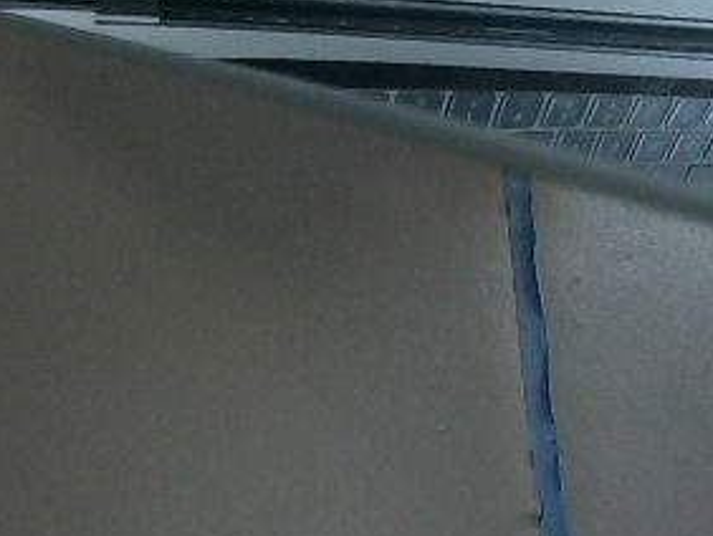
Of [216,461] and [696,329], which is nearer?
[216,461]

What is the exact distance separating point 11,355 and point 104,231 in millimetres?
33

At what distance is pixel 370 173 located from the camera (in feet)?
0.983

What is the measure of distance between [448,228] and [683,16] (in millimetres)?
111

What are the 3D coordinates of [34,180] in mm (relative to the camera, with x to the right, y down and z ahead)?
(-68, -19, 251)

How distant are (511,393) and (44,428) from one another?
5.14 inches

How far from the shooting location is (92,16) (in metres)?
0.252

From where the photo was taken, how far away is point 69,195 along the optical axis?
0.255 meters

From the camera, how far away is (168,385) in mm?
266

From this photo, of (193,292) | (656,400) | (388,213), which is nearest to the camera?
(193,292)

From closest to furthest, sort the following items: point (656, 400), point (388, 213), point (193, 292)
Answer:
point (193, 292), point (388, 213), point (656, 400)

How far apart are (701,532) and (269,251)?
0.174 meters

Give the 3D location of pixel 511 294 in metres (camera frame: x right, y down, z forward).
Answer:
(0.043, 0.007, 0.325)

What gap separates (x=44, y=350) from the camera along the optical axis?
0.820 ft

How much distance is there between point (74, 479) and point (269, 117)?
9.5cm

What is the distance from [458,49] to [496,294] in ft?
0.221

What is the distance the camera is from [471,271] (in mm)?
317

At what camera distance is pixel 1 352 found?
24.5 centimetres

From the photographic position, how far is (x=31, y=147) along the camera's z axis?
251 mm

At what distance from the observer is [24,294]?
248mm

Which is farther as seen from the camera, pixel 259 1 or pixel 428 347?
pixel 428 347

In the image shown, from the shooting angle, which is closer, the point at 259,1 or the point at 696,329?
the point at 259,1

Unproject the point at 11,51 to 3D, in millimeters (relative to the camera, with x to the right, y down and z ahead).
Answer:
(-72, -46, 249)
